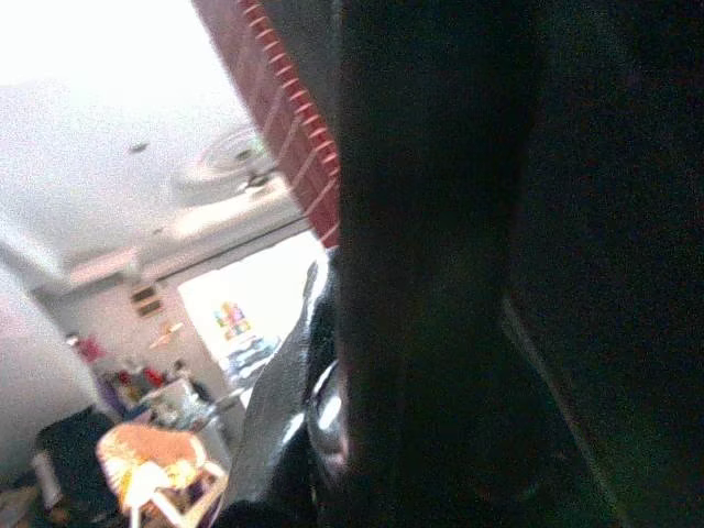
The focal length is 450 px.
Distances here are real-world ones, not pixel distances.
(1) Compute the norm of the vector from the spot at column 384, row 32 to the spot at column 416, row 90.
Solution: 0.007 m
(2) How far from the spot at column 402, row 208 is the spot at column 448, row 252?
Solution: 0.008 m
(3) Based on this photo, what's the distance between the spot at column 416, row 129 and the spot at column 299, row 426?
Solution: 0.040 m
